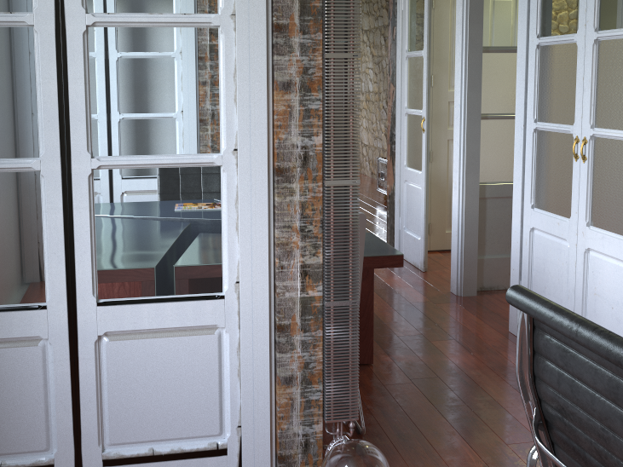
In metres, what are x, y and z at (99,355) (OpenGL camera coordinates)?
(-0.67, -0.39, -2.40)

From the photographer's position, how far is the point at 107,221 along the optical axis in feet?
7.60

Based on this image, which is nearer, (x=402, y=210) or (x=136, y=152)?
(x=136, y=152)

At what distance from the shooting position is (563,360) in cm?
137

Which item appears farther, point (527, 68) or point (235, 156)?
point (527, 68)

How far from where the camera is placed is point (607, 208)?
134 inches

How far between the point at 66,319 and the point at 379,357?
1985 mm

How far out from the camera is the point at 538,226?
3.98 m

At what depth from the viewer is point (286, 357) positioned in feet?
8.18

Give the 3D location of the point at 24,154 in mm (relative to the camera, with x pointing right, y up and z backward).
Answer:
(-865, 236, -2222)

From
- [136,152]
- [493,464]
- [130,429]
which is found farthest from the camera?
[493,464]

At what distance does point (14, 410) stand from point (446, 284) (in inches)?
137

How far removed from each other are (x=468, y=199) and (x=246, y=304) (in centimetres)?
278

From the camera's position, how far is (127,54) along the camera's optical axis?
2231 mm

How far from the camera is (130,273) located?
2366mm

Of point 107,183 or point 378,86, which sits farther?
point 378,86

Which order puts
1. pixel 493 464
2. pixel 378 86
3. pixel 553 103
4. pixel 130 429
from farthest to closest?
pixel 378 86, pixel 553 103, pixel 493 464, pixel 130 429

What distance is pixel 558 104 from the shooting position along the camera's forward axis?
147 inches

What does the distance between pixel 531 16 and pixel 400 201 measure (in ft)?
7.69

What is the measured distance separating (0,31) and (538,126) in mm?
2729

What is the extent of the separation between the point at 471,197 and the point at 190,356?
2.90 meters

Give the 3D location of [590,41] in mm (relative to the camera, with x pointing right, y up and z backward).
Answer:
(1259, 869, -3415)

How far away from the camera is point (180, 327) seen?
243 centimetres
